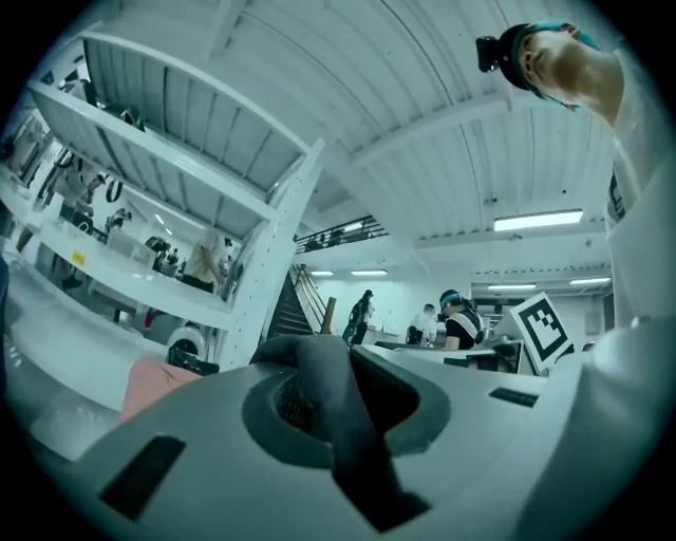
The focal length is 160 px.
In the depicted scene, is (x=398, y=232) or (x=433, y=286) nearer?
(x=398, y=232)

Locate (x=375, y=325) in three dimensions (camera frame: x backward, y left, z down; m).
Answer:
(-4.014, -0.947, 1.529)

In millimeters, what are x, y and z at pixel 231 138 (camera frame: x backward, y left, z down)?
(-657, 616, -740)

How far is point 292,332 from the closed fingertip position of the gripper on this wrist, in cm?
377.6

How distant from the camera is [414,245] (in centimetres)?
289.1

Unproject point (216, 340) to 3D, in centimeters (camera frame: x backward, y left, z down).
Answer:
(-81.7, 78.8, 46.5)

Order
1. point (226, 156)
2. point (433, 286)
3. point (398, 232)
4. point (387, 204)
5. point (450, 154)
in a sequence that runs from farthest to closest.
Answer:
point (433, 286)
point (398, 232)
point (387, 204)
point (450, 154)
point (226, 156)

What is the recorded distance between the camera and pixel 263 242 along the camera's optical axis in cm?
56.1

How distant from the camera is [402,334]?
348.1 centimetres

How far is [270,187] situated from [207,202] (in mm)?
542

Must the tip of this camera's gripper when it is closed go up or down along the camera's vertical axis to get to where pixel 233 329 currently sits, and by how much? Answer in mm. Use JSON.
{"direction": "down", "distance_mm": 155}

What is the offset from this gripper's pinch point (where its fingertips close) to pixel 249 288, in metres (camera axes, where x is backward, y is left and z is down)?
(-0.407, 0.324, 0.020)

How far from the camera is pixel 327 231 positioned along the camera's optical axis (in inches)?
220.27

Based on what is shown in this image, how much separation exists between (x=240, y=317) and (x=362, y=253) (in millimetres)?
3761

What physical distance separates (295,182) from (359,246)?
3.352 meters

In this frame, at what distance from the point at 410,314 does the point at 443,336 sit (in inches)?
35.78

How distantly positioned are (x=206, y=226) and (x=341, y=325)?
439.2 cm

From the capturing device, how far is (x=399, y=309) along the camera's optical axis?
3776 millimetres

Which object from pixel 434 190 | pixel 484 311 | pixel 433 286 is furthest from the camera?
pixel 484 311

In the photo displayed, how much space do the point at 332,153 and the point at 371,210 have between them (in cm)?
92.9

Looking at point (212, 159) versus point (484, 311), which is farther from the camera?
point (484, 311)

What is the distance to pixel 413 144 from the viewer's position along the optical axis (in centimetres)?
132.6

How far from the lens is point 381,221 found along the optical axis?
2.303m

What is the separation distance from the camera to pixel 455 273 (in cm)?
322.1

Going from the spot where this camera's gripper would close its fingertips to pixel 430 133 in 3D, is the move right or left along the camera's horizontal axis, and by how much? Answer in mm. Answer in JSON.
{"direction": "right", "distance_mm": 772}

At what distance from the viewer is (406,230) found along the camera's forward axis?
2.641 m
